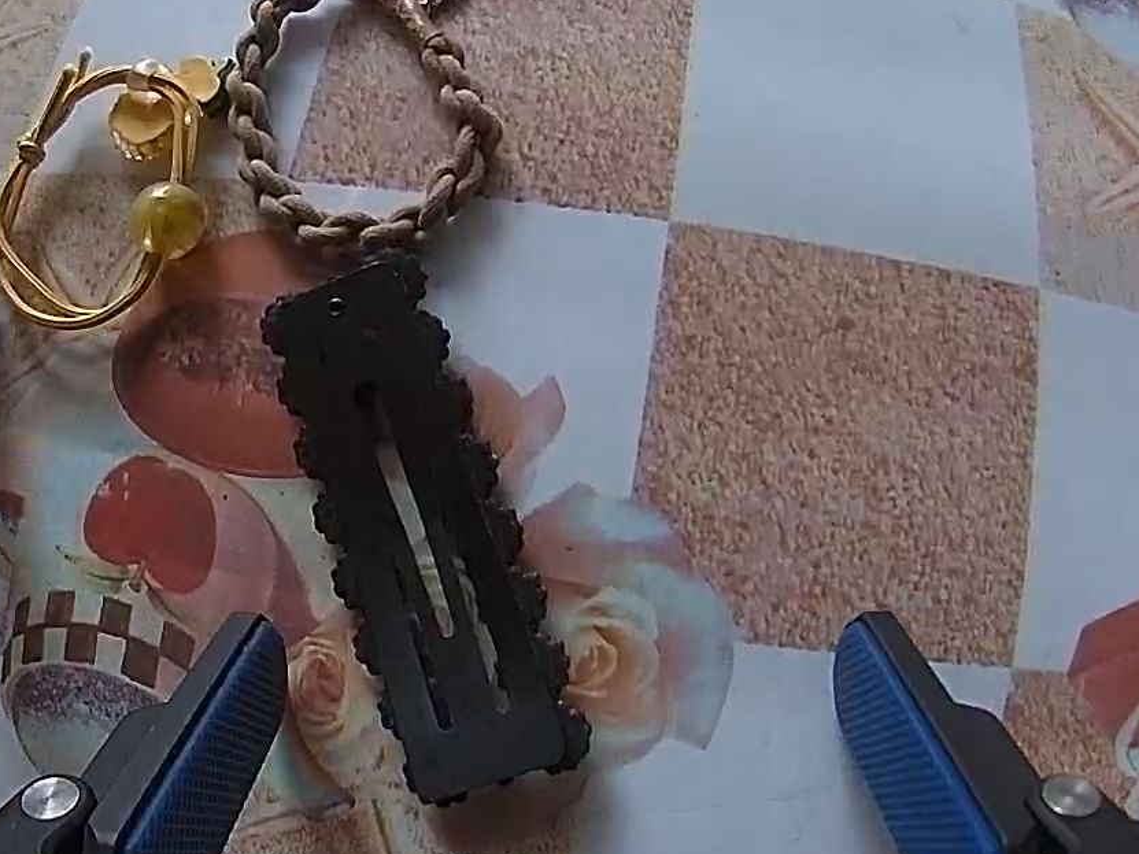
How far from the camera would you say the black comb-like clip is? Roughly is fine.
114 mm
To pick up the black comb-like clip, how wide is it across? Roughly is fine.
27 mm
